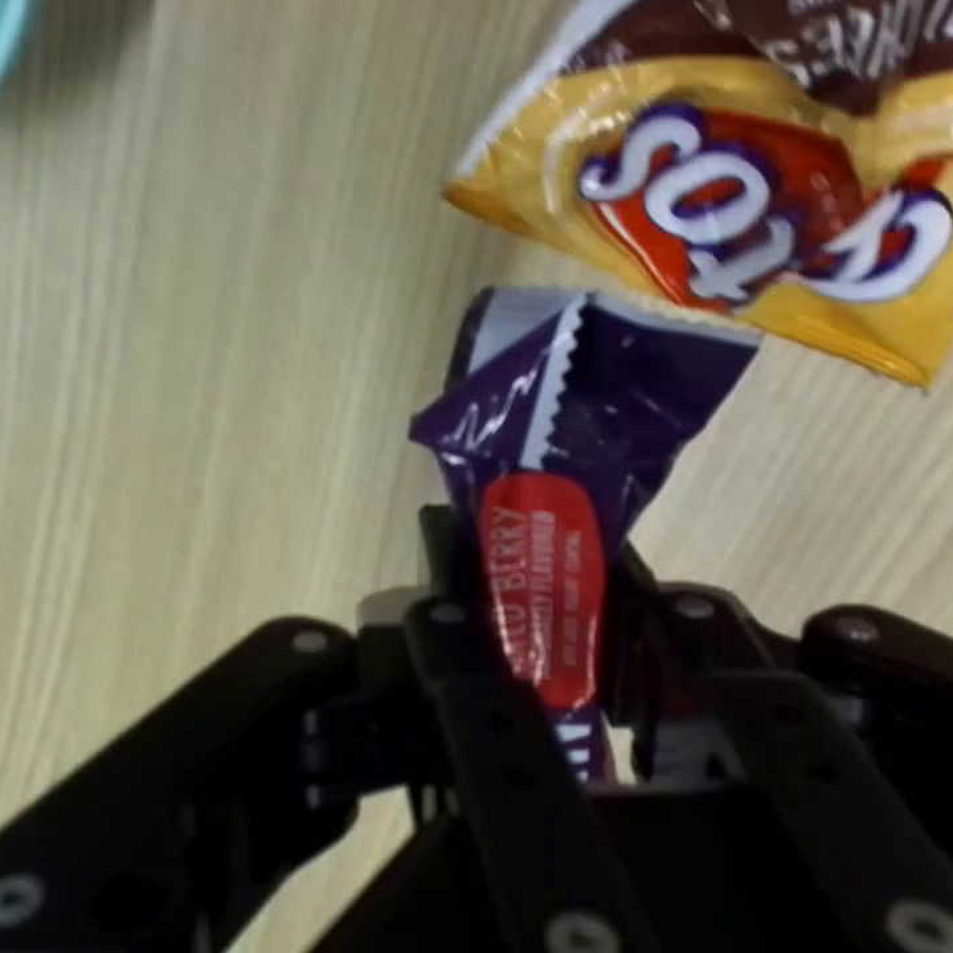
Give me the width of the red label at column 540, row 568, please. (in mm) It measures about 18 mm.
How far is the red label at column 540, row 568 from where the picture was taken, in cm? Depth: 13.9 cm.
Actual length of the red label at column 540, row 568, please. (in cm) It comes to about 3.5 cm.
